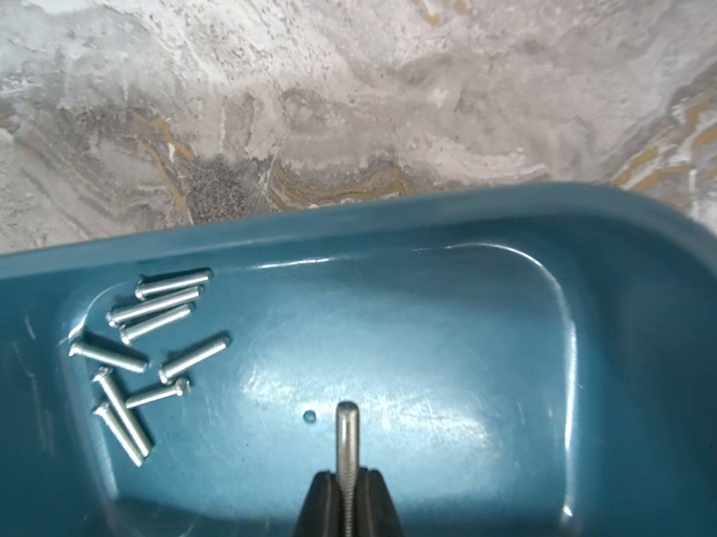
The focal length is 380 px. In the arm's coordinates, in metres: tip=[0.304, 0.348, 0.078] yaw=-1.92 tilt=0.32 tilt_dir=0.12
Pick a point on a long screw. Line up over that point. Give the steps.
Long screw: at (347, 419)
Going straight down, the gripper lands at: (376, 379)
Gap right in the image ~ -0.001 m
Gap up in the image ~ 0.019 m (as if seen from straight overhead; perspective puts the point's pixel below the landing spot)
Image right, in the arm's axes = (cos(yaw), sin(yaw)) = (cos(-1.92), sin(-1.92)) = (-0.342, -0.940)
Image up, in the arm's axes = (-sin(yaw), cos(yaw)) = (0.940, -0.342)
Move = gap right * image right + gap up * image up = -0.001 * (-0.342, -0.940) + 0.019 * (0.940, -0.342) = (0.018, -0.006) m
Target = tip + move = (0.304, 0.348) + (0.018, -0.006) = (0.322, 0.342) m
Distance to move = sqrt(0.018**2 + (-0.006)**2) = 0.019 m
Lined up before moving (within 0.02 m)? 0.019 < 0.02, so yes
